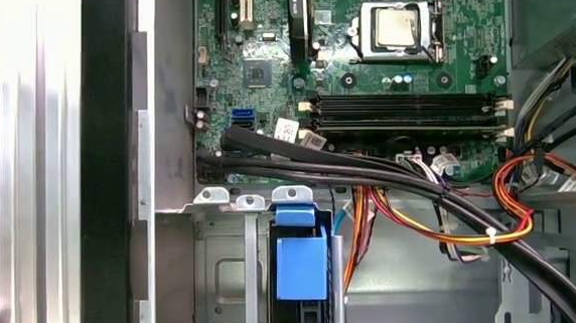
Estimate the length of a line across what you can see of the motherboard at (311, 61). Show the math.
Real span: about 24.4 cm
Opposite edges: (195, 58), (506, 67)
Span in the image = sqrt((506 - 195)^2 + (67 - 58)^2) = 311 px
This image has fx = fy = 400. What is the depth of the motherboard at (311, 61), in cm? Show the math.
Distance = focal length * real span / span in the image = 400 * 24.4 / 311 = 31.4 cm
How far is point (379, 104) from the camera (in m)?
0.303
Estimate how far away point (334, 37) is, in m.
0.310
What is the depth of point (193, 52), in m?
0.310
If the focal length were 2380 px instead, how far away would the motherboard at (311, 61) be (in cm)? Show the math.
Distance = focal length * real span / span in the image = 2380 * 24.4 / 311 = 186.7 cm
